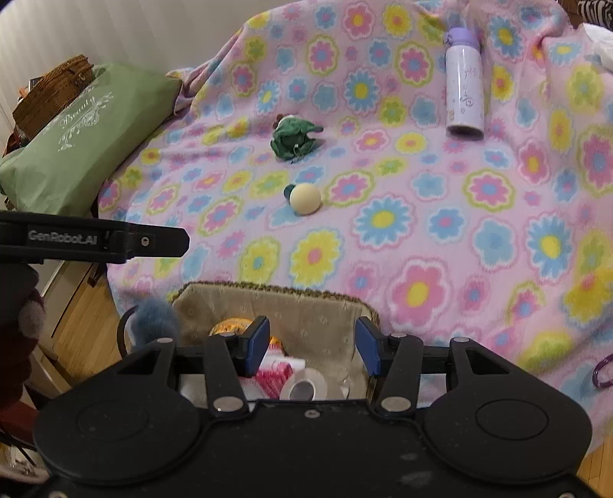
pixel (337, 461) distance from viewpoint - 4.1 cm
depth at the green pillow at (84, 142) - 42.0 cm
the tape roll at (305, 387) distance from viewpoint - 22.0 cm
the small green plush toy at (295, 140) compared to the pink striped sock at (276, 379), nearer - The pink striped sock
